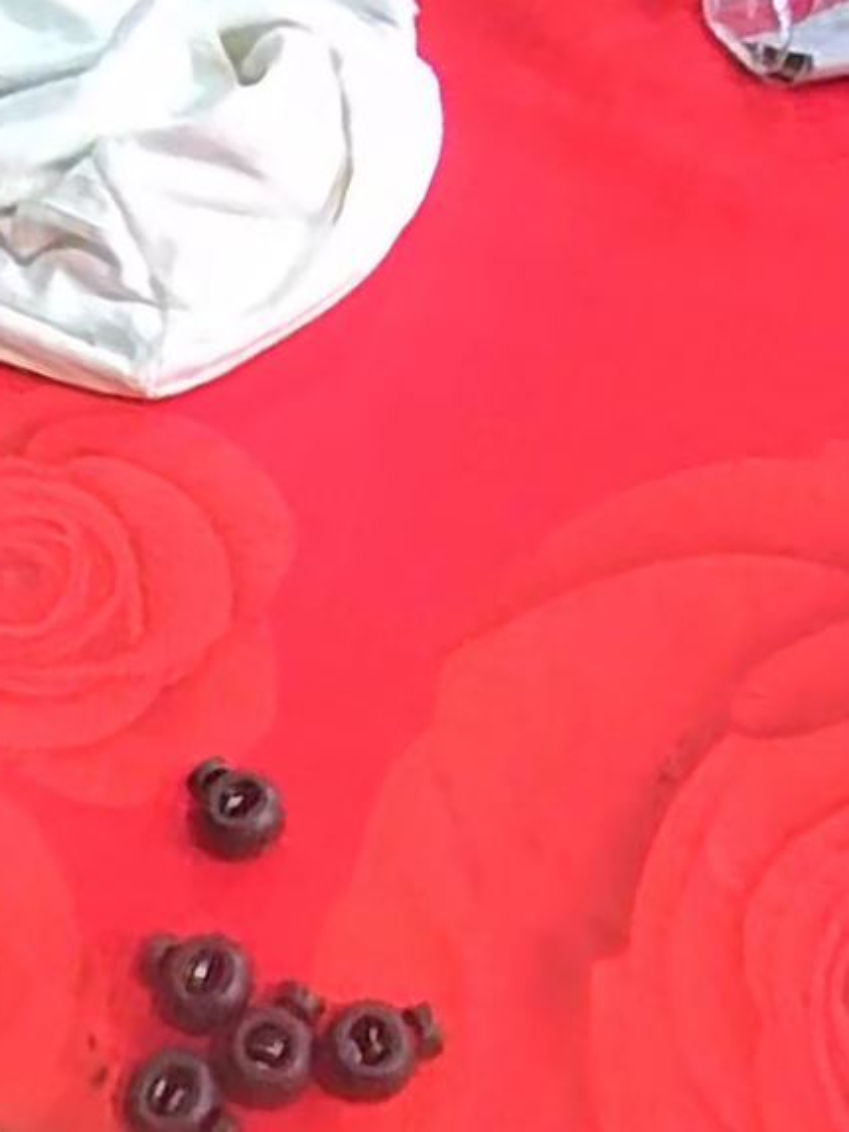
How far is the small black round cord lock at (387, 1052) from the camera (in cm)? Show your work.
Endpoints: (314, 1051), (442, 1051)
True size ≈ 2.1 cm
Apparent size = 442 − 314 = 128 px
Focal length ≈ 1380 px
Depth = focal length × true size / apparent size = 1380 × 2.1 / 128 = 22.6 cm
